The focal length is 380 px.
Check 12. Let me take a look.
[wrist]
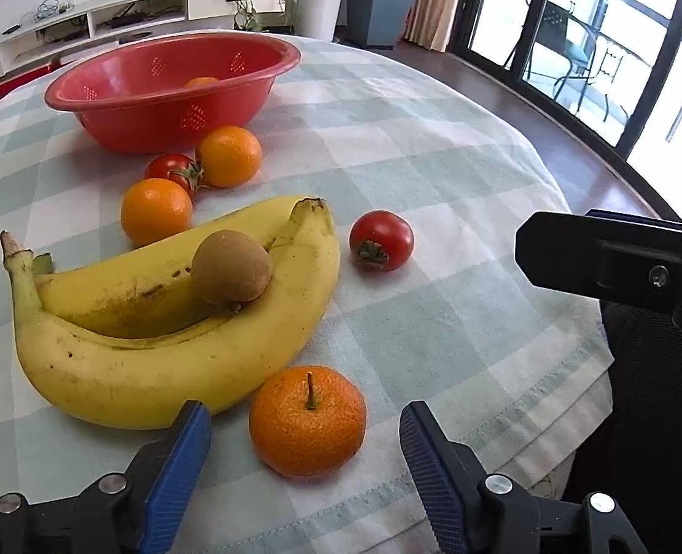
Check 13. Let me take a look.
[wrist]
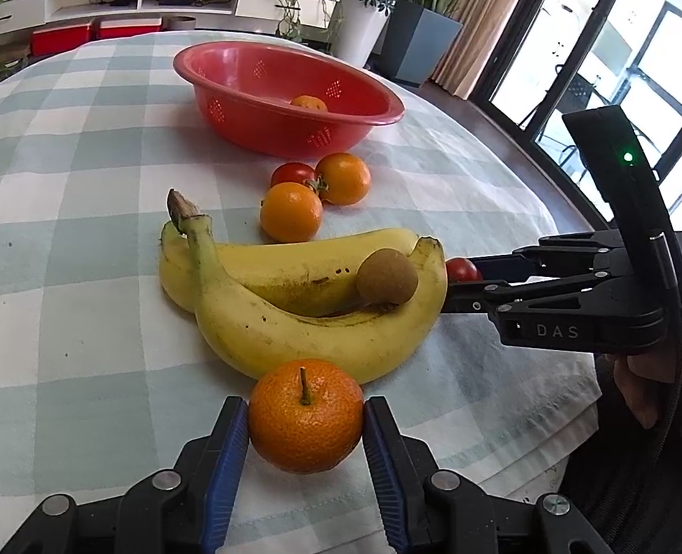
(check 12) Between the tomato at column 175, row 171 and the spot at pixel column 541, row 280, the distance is 19 centimeters.
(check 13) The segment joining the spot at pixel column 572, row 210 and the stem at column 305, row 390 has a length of 231 centimeters.
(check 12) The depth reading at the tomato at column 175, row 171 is 19 centimeters.
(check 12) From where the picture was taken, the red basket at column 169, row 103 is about 19 centimeters away.
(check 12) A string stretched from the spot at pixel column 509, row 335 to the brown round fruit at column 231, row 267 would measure 14 centimeters.
